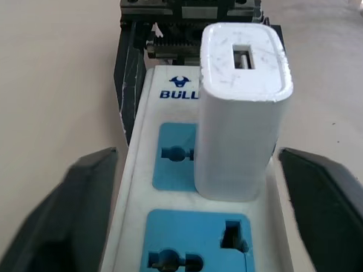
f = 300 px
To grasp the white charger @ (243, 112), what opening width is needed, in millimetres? Somewhere near 21 mm.
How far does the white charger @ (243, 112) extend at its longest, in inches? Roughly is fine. It comes to about 2 in.
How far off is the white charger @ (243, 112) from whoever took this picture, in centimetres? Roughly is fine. Somewhere near 7 cm.
